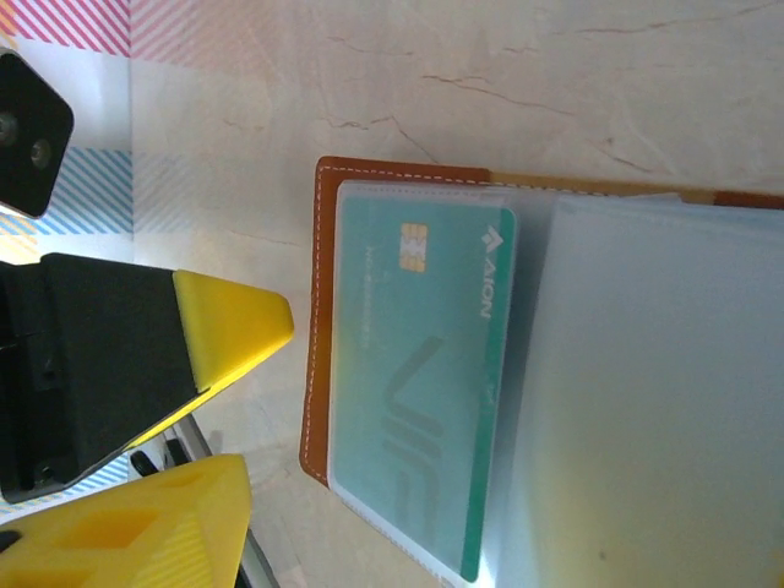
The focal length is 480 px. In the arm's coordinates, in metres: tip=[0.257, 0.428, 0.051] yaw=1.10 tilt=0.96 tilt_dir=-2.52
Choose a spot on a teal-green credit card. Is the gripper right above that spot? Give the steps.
Teal-green credit card: pixel (423, 251)
Spot straight below the gripper: (464, 451)
Error right in the image ≈ -0.010 m
Error up in the image ≈ 0.043 m
Image right, in the arm's axes = (cos(yaw), sin(yaw)) = (cos(1.10), sin(1.10)) = (0.454, 0.891)
Image up, in the arm's axes = (-sin(yaw), cos(yaw)) = (-0.891, 0.454)
Move = error right × image right + error up × image up = -0.010 × (0.454, 0.891) + 0.043 × (-0.891, 0.454) = (-0.043, 0.011) m
New position = tip + move = (0.257, 0.428) + (-0.043, 0.011) = (0.214, 0.439) m
Length of the move = √((-0.043)² + 0.011²) = 0.044 m
Lined up (within 0.02 m)? 0.044 ≥ 0.02, so no
